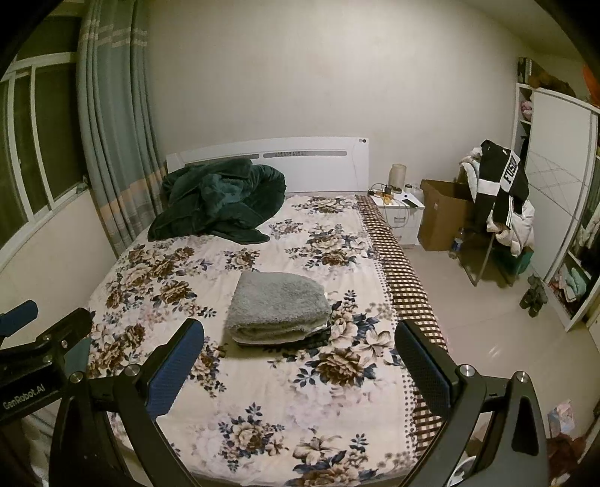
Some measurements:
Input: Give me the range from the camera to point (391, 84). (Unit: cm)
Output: 137.2
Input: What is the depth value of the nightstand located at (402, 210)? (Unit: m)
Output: 1.688
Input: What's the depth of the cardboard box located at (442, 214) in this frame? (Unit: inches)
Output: 65.1
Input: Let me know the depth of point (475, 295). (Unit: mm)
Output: 1437
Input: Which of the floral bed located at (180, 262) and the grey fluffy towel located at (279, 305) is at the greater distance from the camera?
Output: floral bed
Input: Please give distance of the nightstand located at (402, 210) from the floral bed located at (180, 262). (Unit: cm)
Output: 162.8
